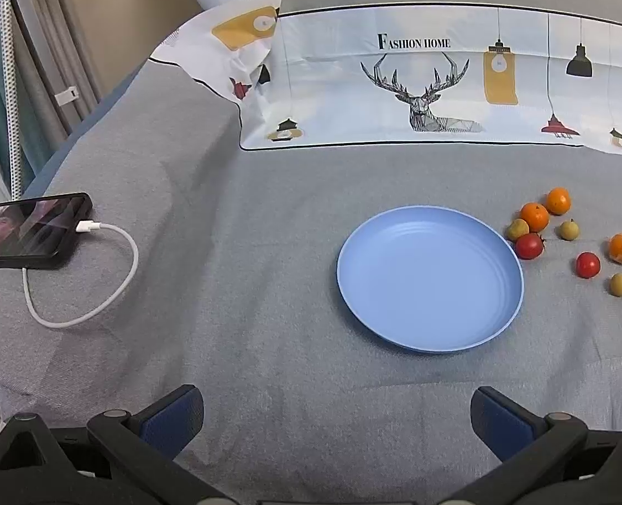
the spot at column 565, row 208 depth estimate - 18.1 in
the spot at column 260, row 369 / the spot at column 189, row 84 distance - 15.2 in
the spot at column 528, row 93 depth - 25.1 in
